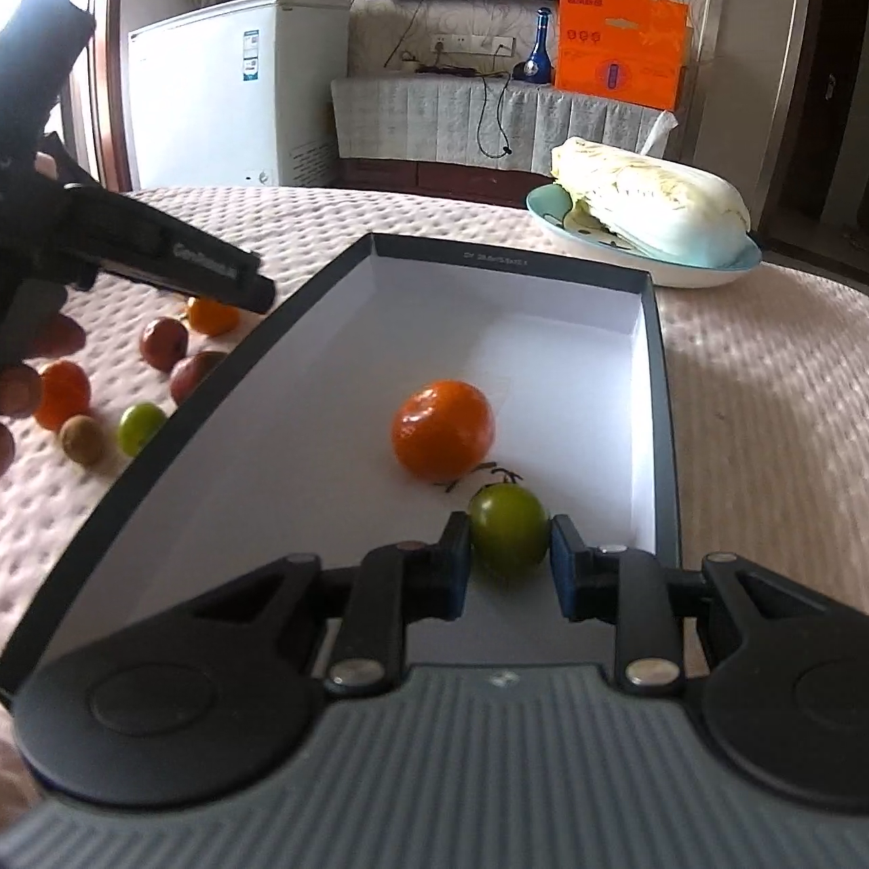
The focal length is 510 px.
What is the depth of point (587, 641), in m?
0.149
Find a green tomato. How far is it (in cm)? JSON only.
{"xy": [507, 530], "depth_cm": 13.4}
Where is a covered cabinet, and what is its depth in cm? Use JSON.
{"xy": [458, 129], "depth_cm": 154.7}
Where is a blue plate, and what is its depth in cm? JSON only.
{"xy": [700, 275], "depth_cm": 33.3}
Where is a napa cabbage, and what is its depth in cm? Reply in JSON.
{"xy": [654, 197], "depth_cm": 34.6}
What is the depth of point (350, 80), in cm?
149.0
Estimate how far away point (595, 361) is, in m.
0.272
